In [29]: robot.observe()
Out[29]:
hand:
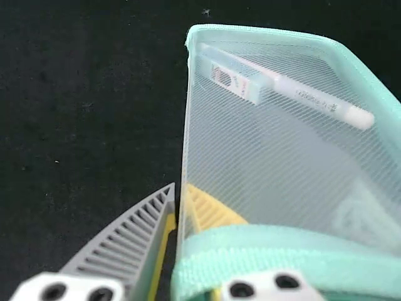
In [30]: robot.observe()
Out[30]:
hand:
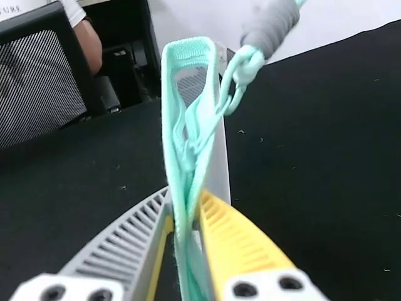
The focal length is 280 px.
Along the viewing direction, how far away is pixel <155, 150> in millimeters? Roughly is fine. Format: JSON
{"result_mm": 402}
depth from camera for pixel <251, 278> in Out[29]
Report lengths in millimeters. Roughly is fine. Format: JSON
{"result_mm": 73}
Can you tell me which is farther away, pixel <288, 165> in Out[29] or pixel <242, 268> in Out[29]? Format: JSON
{"result": "pixel <288, 165> in Out[29]"}
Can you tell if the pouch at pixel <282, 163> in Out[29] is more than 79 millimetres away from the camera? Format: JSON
{"result": true}
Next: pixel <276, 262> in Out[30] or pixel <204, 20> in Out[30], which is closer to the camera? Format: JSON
{"result": "pixel <276, 262> in Out[30]"}
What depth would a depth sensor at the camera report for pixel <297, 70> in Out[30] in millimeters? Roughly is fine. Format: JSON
{"result_mm": 473}
